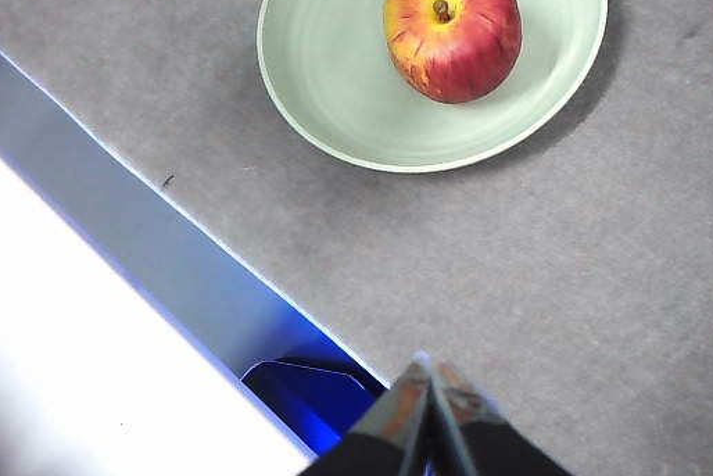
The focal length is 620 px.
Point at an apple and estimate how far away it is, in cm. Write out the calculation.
Pixel: (452, 24)
Endpoints: (386, 39), (518, 13)
Span in the image = sqrt((518 - 386)^2 + (39 - 13)^2) = 135 px
Actual span ≈ 6.7 cm
Depth = focal length * actual span / span in the image = 620 * 6.7 / 135 = 30.8 cm
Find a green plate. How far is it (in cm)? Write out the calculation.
Pixel: (334, 86)
Endpoints: (258, 47), (598, 47)
Span in the image = 598 - 258 = 340 px
Actual span ≈ 19.1 cm
Depth = focal length * actual span / span in the image = 620 * 19.1 / 340 = 34.8 cm
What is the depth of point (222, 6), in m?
0.410
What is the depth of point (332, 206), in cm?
35.4
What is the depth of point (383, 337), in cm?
32.6
